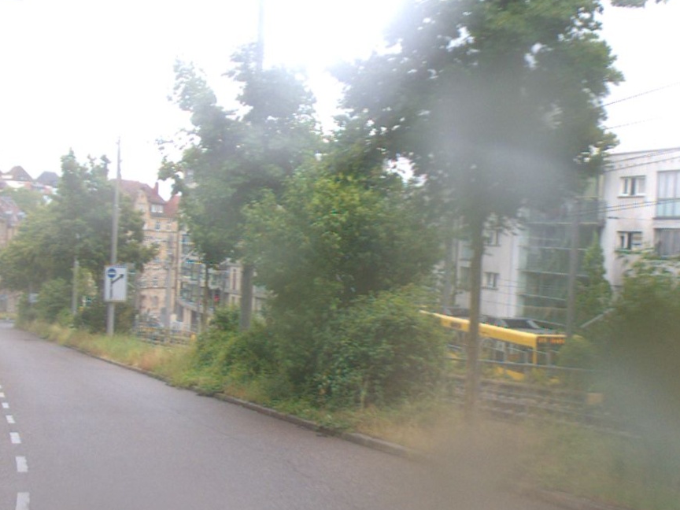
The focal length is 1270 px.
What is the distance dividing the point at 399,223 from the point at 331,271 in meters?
1.42

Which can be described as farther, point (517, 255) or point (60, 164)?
point (517, 255)

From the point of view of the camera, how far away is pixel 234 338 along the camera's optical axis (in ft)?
103

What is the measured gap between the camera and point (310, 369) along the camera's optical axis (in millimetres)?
21569

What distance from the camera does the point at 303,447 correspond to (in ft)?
51.8

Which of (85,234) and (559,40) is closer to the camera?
(559,40)

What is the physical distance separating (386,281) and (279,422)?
289 centimetres

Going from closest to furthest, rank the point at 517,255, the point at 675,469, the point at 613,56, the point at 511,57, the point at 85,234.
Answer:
1. the point at 675,469
2. the point at 613,56
3. the point at 511,57
4. the point at 85,234
5. the point at 517,255

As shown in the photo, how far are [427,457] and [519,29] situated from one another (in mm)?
4581

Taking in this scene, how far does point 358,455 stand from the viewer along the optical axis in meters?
14.9

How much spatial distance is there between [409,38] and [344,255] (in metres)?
6.03

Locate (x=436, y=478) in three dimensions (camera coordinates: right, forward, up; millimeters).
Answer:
(982, 12760, -2150)

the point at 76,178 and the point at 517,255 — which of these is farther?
the point at 517,255

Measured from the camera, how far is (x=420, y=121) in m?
14.5

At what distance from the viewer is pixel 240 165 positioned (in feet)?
79.9

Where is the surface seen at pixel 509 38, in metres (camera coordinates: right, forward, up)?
(1.87, 14.09, 2.26)

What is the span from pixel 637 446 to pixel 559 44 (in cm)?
487

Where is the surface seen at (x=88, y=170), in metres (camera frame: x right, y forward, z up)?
(-12.04, 61.53, 3.83)

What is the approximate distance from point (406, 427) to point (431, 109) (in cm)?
382

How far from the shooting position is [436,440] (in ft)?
47.7

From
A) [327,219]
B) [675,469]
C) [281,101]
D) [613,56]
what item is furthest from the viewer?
[281,101]

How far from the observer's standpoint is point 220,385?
26.7m

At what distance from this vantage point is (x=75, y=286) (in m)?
72.5
